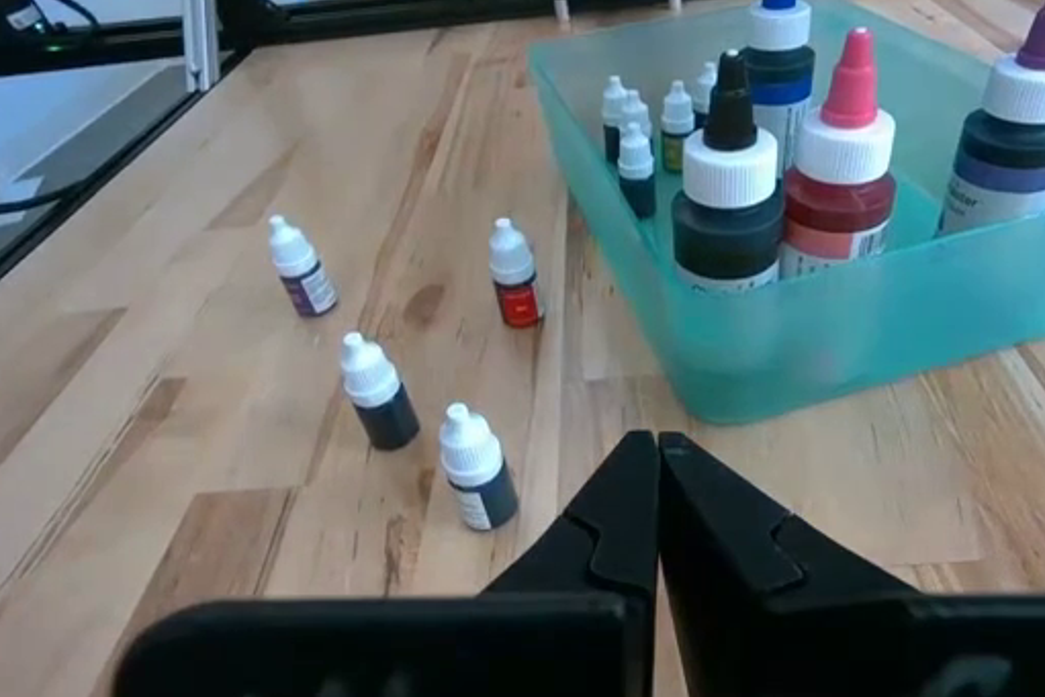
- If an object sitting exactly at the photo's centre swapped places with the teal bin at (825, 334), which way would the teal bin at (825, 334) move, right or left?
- left
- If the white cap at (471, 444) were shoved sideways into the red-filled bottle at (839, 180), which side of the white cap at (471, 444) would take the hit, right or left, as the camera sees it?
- right
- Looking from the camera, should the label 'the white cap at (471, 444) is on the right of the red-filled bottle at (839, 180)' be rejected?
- yes
